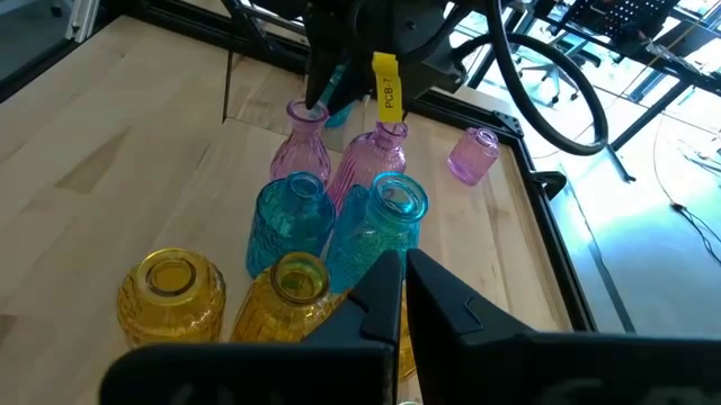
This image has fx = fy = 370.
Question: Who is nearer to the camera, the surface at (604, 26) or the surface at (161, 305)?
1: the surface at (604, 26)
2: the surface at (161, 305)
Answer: 2

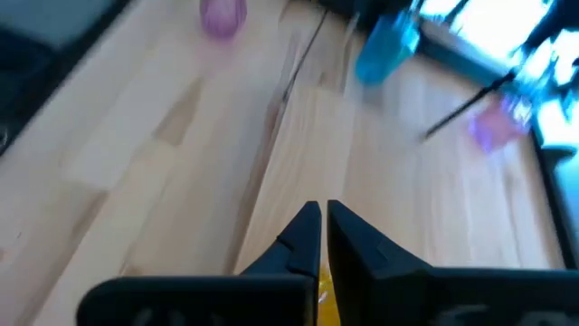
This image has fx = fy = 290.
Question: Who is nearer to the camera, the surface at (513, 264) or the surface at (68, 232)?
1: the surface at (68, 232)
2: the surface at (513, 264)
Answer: 1

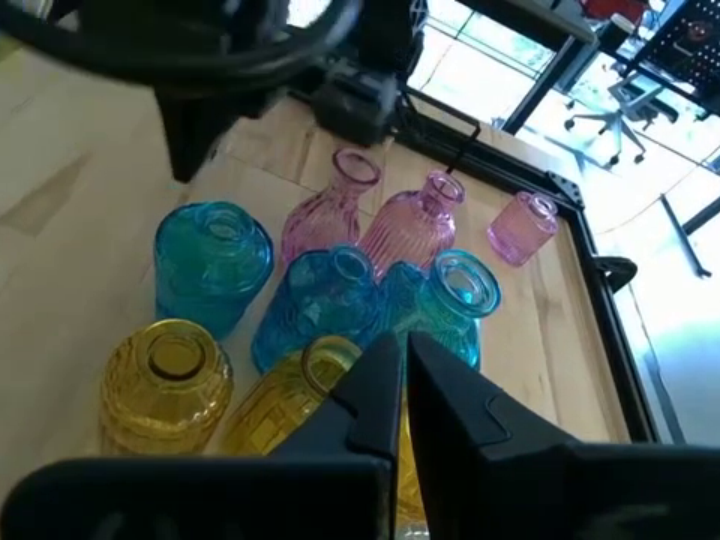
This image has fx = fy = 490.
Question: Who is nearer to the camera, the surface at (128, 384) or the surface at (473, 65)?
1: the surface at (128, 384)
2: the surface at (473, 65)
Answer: 1

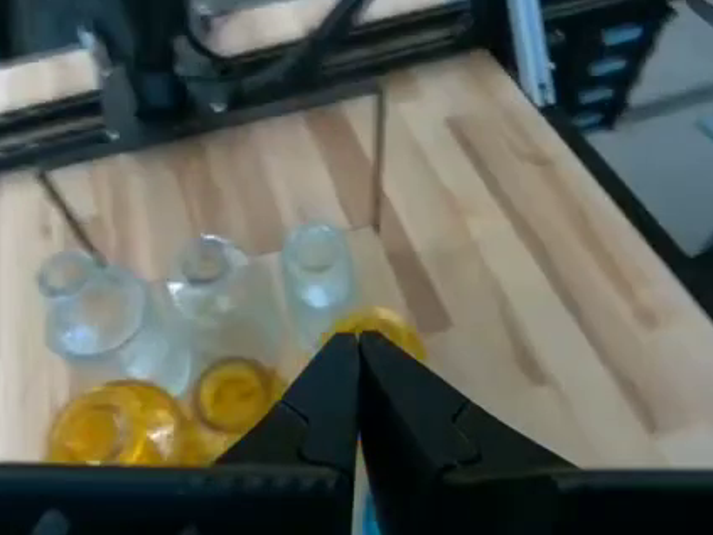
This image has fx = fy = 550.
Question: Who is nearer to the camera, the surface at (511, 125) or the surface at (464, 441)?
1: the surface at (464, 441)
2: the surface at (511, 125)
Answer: 1

